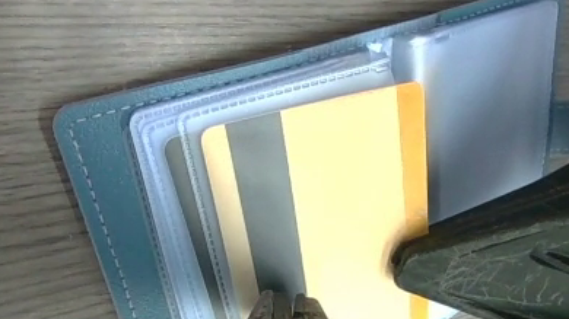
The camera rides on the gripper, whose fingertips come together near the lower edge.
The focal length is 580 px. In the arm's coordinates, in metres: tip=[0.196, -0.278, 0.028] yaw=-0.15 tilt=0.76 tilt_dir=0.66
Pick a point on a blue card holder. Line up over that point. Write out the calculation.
Blue card holder: at (91, 127)
Going straight down, the gripper lands at: (257, 286)
Offset right in the picture ≈ -0.042 m
Offset up in the picture ≈ 0.049 m
Picture right, in the arm's axes = (cos(yaw), sin(yaw)) = (cos(-0.15), sin(-0.15)) = (0.989, -0.149)
Picture up, in the arm's axes = (-sin(yaw), cos(yaw)) = (0.149, 0.989)
Move = offset right * picture right + offset up * picture up = -0.042 * (0.989, -0.149) + 0.049 * (0.149, 0.989) = (-0.034, 0.055) m
New position = tip + move = (0.196, -0.278) + (-0.034, 0.055) = (0.162, -0.223) m
Length of the move = sqrt((-0.034)^2 + 0.055^2) = 0.065 m
Lined up before moving (within 0.02 m)? 0.065 >= 0.02, so no
